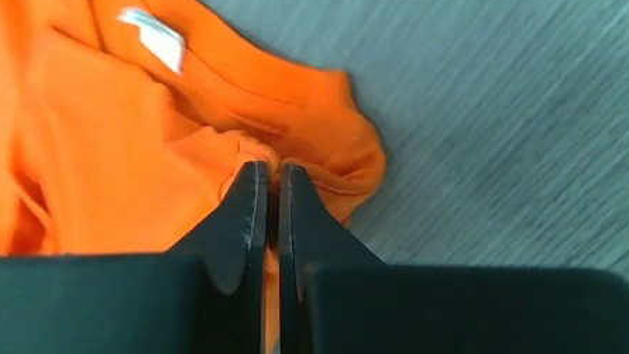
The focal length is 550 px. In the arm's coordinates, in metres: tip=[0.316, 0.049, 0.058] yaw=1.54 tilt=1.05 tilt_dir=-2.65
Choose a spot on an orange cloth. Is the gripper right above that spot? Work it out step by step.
Orange cloth: at (64, 144)
Going straight down, the gripper lands at: (343, 172)
Error right in the image: about -0.150 m
Error up in the image: about 0.001 m
Image right, in the arm's axes = (cos(yaw), sin(yaw)) = (cos(1.54), sin(1.54)) = (0.031, 1.000)
Image up, in the arm's axes = (-sin(yaw), cos(yaw)) = (-1.000, 0.031)
Move = error right * image right + error up * image up = -0.150 * (0.031, 1.000) + 0.001 * (-1.000, 0.031) = (-0.006, -0.150) m
Goal = tip + move = (0.316, 0.049) + (-0.006, -0.150) = (0.310, -0.101) m
Distance to move = sqrt((-0.006)^2 + (-0.150)^2) = 0.150 m
Lined up (within 0.02 m)? 0.150 >= 0.02, so no
